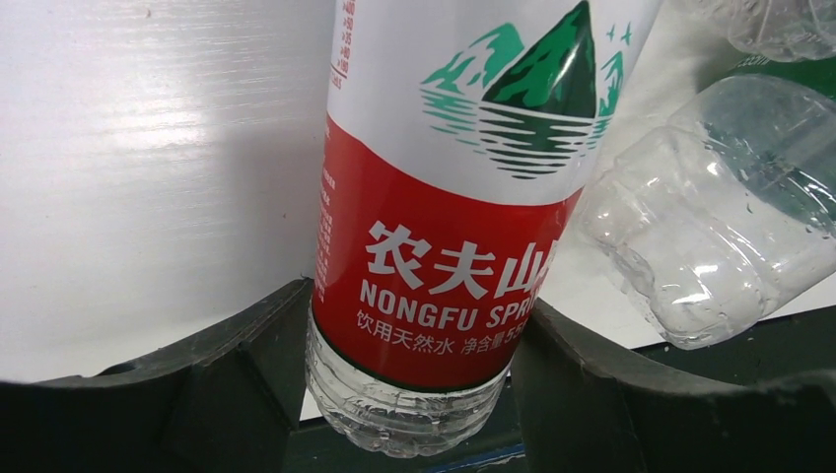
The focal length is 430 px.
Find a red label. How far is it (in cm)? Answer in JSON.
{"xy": [434, 258], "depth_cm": 8.8}
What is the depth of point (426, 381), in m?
0.105
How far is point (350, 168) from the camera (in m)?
0.088
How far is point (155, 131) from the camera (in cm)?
11.8
